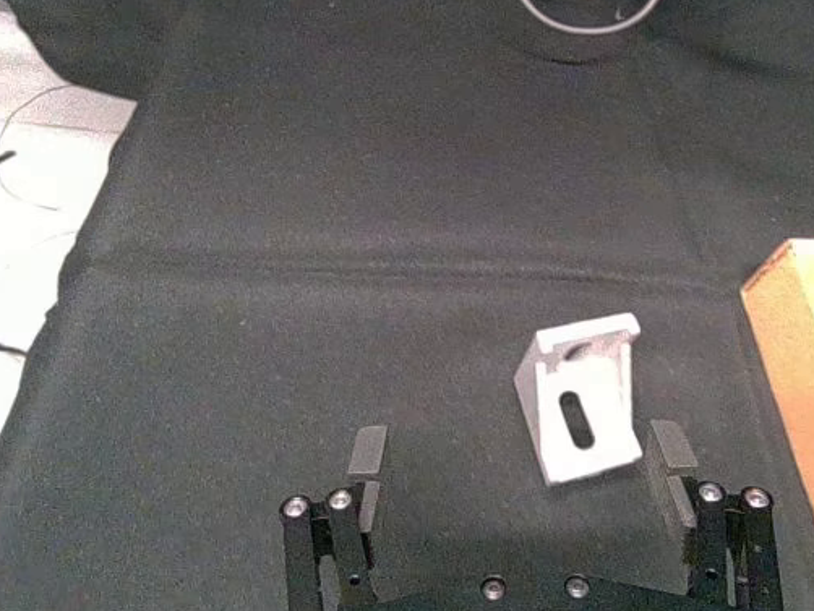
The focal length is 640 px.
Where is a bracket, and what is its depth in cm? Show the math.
Location: (584, 399)
Edge pixels: (523, 412), (631, 390)
Apparent size = √((631 - 523)² + (412 - 390)²) = 110 px
Physical size ≈ 3.9 cm
Distance from the camera = focal length × physical size / apparent size = 640 × 3.9 / 110 = 22.7 cm
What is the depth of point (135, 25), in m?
1.022
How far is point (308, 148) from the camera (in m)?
0.282
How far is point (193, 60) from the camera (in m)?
0.301
